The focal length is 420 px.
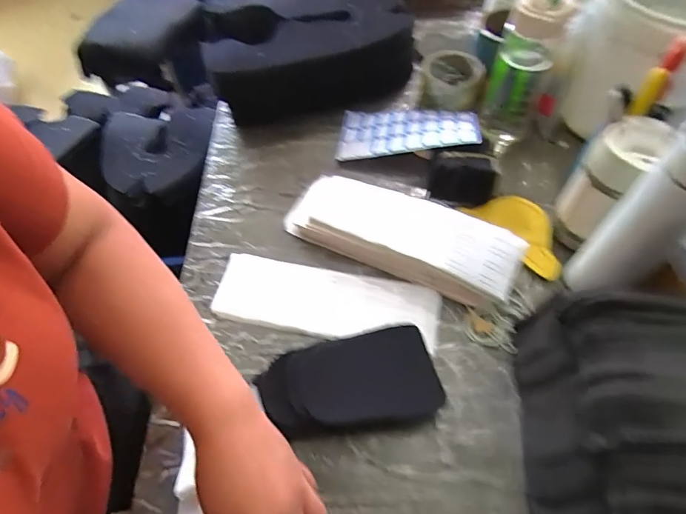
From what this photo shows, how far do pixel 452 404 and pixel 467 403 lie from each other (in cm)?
1.6

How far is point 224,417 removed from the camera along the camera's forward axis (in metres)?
0.332

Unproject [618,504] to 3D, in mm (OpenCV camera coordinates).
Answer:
(184, 165, 281)

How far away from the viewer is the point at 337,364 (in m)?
0.429

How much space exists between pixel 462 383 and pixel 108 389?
16.78 inches

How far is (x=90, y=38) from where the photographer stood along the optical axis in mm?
1184

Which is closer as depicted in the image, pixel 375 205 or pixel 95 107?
pixel 375 205

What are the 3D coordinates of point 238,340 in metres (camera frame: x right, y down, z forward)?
(-0.122, 0.097, 0.491)

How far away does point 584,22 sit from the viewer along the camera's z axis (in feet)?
1.705

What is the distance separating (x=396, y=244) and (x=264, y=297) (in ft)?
0.570

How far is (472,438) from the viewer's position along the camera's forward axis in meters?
0.429

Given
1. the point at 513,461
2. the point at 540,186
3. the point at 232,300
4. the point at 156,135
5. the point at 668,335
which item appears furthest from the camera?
the point at 156,135

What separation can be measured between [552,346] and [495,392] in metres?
0.094

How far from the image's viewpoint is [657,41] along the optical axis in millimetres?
485

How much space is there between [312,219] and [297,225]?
0.026 meters

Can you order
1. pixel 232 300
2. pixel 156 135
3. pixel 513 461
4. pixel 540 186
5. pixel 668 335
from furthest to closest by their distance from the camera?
pixel 156 135, pixel 540 186, pixel 232 300, pixel 513 461, pixel 668 335

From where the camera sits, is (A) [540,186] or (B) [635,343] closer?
(B) [635,343]

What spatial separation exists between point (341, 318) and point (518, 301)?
214mm

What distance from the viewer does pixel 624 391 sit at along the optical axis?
0.287 m

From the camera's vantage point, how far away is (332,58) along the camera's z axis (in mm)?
619

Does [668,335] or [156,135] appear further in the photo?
[156,135]

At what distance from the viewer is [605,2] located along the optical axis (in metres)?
0.476

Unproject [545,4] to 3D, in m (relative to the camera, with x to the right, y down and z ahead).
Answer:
(0.226, -0.282, 0.470)
